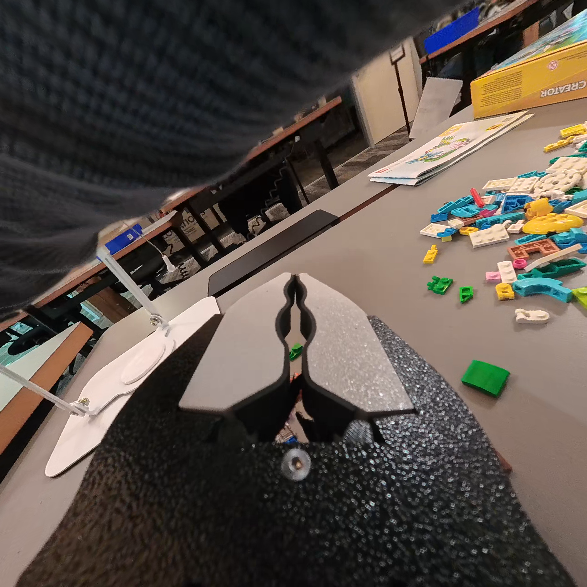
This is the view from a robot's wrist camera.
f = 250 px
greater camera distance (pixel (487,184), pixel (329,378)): pixel (487,184)
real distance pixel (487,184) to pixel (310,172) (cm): 404.5
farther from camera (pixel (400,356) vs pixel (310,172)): pixel (310,172)
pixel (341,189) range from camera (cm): 51.5
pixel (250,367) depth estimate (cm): 7.5
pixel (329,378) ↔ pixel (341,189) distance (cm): 51.4
